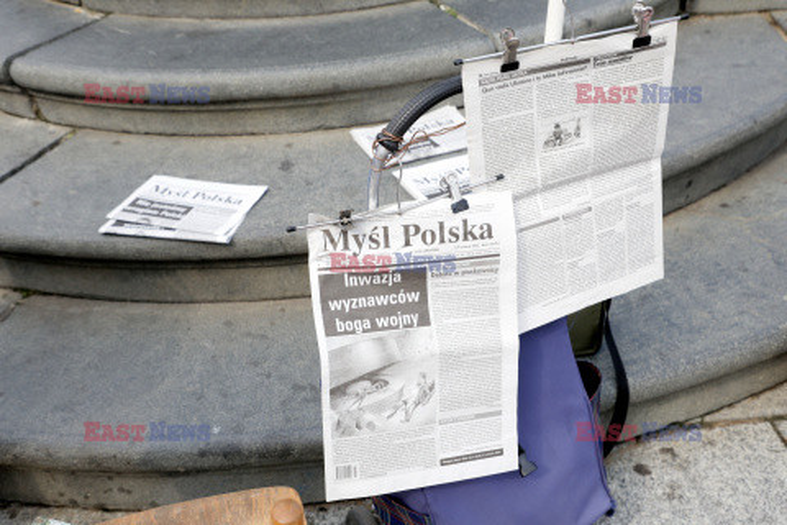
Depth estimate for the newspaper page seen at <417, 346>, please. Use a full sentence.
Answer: The z-distance from the camera to the newspaper page seen at <417, 346> is 1.54 m.
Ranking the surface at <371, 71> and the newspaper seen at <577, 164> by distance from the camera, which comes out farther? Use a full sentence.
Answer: Between the surface at <371, 71> and the newspaper seen at <577, 164>, the more distant from the lens is the surface at <371, 71>.
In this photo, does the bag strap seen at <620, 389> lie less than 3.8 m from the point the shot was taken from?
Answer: yes
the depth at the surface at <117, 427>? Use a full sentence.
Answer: The photo places the surface at <117, 427> at a depth of 1.89 m.
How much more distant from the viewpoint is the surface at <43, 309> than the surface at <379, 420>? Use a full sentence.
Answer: Depth-wise, the surface at <43, 309> exceeds the surface at <379, 420> by 0.60 m.
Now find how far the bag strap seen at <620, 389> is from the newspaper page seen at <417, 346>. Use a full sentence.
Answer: Going straight from the newspaper page seen at <417, 346> to the bag strap seen at <620, 389> covers 0.52 m.
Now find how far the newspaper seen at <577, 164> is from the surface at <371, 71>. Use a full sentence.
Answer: Between the surface at <371, 71> and the newspaper seen at <577, 164>, the distance is 0.84 m.
